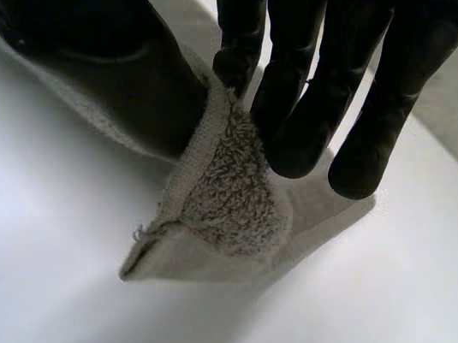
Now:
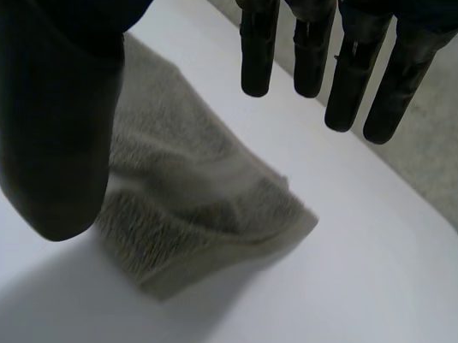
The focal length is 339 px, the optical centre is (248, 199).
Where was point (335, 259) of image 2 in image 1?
[406, 273]
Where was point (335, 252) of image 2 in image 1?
[407, 268]
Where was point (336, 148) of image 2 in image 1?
[433, 175]
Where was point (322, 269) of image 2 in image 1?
[392, 278]
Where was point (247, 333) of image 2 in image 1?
[321, 308]
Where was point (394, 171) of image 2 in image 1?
out of view
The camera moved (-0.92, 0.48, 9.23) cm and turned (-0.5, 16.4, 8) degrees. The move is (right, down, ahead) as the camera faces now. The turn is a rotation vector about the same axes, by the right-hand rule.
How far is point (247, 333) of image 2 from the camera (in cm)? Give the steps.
In image 1: (321, 308)
Lens distortion: small
Corrected for the turn = (321, 308) rotated by (0.5, -16.4, -8) degrees = (237, 298)
Parallax in y = 298 - 333 = -35 px
Pixels from centre = 298 - 199 = 99 px
Depth = (focal length × move down - pixels from centre × move ahead) / parallax = (339 × 0.48 - 99 × 9.23) / (-35) = (162.72 - 913.77) / (-35) = -751.05 / (-35) = 21.5 cm
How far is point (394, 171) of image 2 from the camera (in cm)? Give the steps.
In image 1: out of view, so can't triangulate
Depth ≈ 66.6 cm
